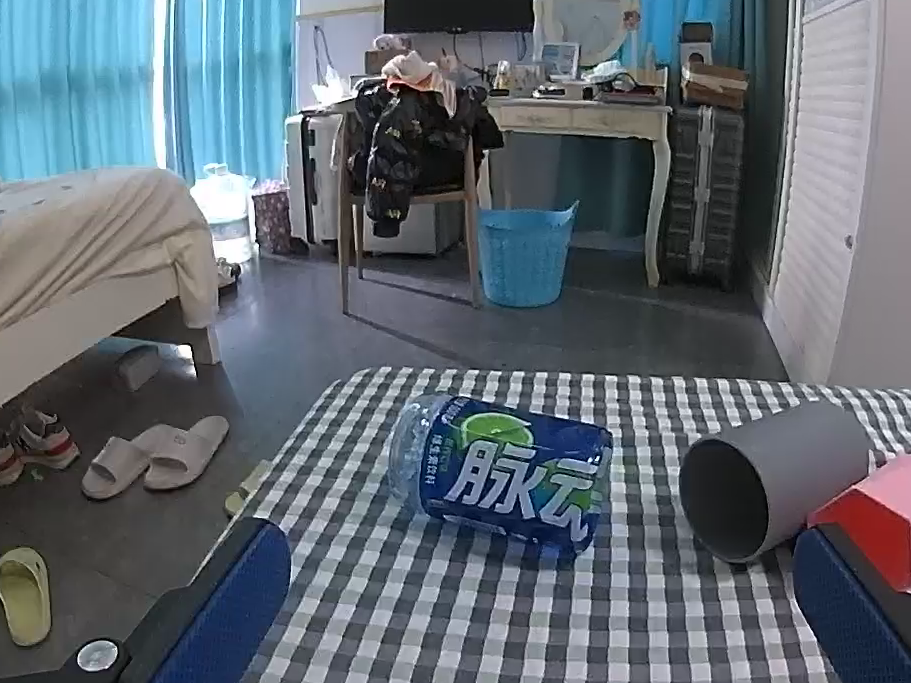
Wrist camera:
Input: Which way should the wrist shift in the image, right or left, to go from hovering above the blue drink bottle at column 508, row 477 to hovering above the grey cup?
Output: right
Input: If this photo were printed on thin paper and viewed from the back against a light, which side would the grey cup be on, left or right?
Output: left
